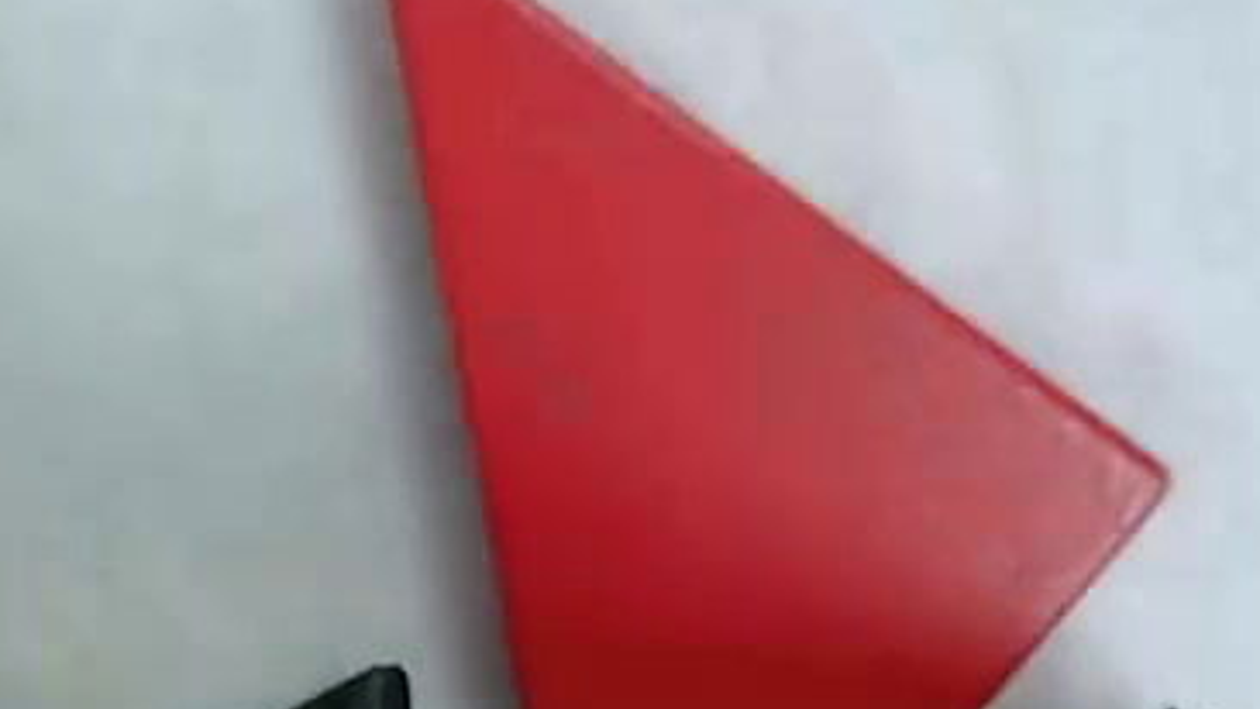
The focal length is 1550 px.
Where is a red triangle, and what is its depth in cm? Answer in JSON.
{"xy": [724, 445], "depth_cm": 11.0}
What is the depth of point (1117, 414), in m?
0.116
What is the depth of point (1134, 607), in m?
0.120
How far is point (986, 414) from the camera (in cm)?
10.9
